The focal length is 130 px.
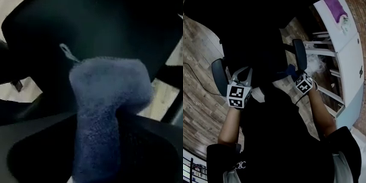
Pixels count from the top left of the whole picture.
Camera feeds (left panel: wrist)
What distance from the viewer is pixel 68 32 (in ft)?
1.102

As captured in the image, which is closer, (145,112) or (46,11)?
(46,11)

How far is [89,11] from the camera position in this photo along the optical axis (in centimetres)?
33.0

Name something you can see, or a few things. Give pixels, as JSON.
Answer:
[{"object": "blue cloth", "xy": [99, 114]}]

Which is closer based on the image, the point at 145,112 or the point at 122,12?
the point at 122,12

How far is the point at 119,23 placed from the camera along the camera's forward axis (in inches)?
12.75

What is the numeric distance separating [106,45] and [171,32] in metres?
0.201

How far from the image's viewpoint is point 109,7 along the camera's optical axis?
0.325 metres

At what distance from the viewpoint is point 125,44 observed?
32.3 cm

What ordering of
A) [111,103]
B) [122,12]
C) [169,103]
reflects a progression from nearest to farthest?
1. [111,103]
2. [122,12]
3. [169,103]

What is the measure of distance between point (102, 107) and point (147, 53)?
28.2 cm

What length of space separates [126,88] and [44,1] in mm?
413

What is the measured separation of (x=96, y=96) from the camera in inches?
4.02

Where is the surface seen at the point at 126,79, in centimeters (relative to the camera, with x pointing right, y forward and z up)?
(2.8, 10.3, 0.9)

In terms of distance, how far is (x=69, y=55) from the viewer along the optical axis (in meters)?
0.334

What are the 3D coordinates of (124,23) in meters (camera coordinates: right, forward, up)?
(0.095, 0.322, 0.189)

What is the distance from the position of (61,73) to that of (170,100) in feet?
2.358

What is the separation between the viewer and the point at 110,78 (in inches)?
4.05
